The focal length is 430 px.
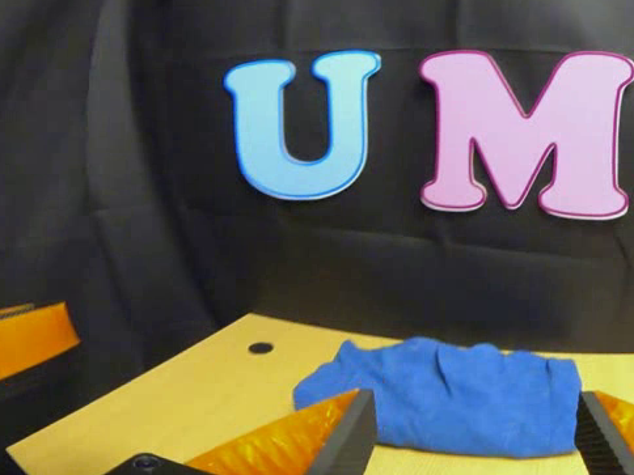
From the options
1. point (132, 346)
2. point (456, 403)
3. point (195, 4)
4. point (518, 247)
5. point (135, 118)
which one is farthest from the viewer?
point (132, 346)

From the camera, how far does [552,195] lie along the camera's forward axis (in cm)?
61.4

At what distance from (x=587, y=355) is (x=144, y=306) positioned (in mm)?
1035

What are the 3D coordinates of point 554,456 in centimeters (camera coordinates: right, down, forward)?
(27.8, 34.0, 41.8)

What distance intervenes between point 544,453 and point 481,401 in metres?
0.16

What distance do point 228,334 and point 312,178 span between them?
1.423 feet

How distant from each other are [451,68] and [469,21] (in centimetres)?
10.9

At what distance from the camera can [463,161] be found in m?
0.68

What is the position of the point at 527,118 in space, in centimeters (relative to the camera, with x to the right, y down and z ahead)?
(33.8, -22.8, 60.3)

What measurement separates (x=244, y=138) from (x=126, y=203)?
1.144 feet

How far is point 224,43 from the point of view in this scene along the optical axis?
834mm

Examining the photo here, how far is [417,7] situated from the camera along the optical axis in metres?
0.66

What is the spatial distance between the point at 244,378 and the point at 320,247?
1.118 ft

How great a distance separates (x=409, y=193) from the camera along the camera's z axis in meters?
0.75

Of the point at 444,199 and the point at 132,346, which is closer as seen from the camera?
the point at 444,199

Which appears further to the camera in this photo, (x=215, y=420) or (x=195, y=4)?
(x=195, y=4)

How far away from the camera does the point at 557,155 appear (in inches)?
23.35

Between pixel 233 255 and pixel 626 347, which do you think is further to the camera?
pixel 233 255

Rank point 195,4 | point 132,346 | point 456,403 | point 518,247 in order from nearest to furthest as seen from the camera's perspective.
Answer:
1. point 456,403
2. point 518,247
3. point 195,4
4. point 132,346

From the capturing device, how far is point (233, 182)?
0.93 meters

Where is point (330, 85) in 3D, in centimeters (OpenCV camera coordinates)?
(1.1, -32.9, 76.9)

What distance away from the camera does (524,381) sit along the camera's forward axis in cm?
60.4

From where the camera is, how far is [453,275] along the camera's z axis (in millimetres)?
754
